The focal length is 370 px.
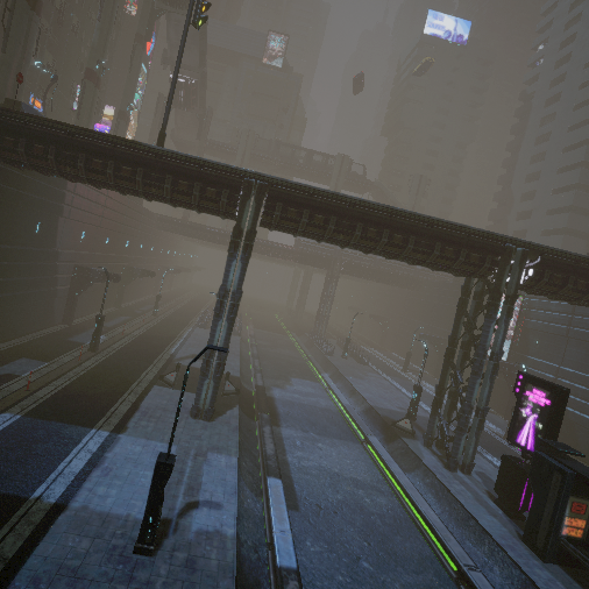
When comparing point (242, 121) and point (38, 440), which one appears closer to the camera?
point (38, 440)

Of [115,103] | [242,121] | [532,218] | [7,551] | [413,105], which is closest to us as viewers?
[7,551]

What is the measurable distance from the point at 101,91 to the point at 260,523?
52.0 m

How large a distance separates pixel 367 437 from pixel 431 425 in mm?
3761

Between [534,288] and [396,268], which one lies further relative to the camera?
[396,268]

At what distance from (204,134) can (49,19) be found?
2317 centimetres

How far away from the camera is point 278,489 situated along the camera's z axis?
1495 centimetres

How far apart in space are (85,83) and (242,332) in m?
31.9

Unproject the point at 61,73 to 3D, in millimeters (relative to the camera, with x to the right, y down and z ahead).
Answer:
(-24948, -23559, 37009)

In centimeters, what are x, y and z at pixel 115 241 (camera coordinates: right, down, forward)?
(-1843, -547, 3666)

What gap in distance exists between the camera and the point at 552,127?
5849 cm

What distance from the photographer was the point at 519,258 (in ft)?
65.4

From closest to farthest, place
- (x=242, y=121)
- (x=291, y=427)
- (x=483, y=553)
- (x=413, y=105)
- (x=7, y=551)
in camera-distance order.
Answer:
(x=7, y=551) < (x=483, y=553) < (x=291, y=427) < (x=242, y=121) < (x=413, y=105)

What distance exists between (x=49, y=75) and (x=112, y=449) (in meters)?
41.2

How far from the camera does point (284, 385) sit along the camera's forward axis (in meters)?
31.5

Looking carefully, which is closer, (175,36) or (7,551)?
(7,551)

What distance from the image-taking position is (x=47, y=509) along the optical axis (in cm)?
1009

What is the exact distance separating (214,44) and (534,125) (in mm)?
61311

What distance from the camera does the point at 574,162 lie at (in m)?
53.2

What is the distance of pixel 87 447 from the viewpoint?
13.4 meters

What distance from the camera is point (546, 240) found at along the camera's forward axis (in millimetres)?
54875

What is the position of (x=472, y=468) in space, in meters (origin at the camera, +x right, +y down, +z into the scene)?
(9.08, 8.97, 20.46)

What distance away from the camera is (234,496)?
13110mm
